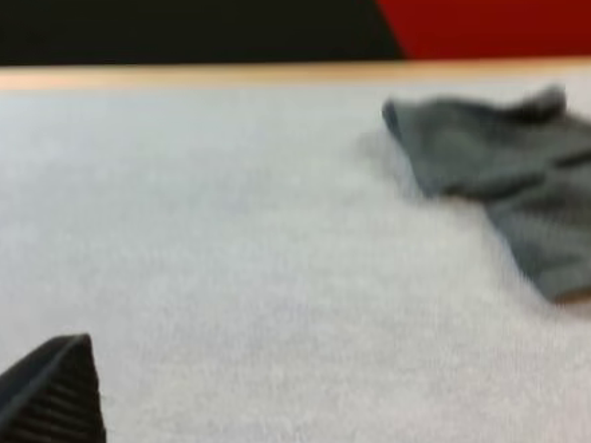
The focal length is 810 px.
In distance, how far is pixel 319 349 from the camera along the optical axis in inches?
20.12

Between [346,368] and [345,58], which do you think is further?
[345,58]

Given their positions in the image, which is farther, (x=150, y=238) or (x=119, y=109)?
(x=119, y=109)

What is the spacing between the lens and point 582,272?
0.500 m

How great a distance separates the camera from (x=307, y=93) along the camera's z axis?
777 millimetres

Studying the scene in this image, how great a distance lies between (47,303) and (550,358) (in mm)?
344

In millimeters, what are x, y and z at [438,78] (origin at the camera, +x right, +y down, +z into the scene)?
(135, -135, 763)

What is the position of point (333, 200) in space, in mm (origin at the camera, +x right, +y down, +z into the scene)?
(29, -17, 633)

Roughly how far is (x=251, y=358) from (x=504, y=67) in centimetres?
40.5

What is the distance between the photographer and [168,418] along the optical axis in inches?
19.21

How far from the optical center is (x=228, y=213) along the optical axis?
2.105 ft

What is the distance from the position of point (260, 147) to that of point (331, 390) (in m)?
0.284

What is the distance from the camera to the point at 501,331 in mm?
500

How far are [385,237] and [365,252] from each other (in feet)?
0.067

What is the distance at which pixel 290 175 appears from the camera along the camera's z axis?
2.195ft

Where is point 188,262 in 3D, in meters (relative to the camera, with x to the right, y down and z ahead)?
(-0.078, 0.030, 0.601)

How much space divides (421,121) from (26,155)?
14.46 inches

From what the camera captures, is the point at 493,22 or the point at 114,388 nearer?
the point at 114,388

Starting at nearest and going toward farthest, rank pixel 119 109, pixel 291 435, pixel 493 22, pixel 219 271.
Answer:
1. pixel 291 435
2. pixel 219 271
3. pixel 119 109
4. pixel 493 22

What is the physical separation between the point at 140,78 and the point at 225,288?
36.3 cm

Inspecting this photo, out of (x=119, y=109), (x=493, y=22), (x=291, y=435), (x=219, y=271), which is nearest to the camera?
(x=291, y=435)

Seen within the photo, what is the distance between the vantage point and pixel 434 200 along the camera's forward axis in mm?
613

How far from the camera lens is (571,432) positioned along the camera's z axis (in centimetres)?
43.6
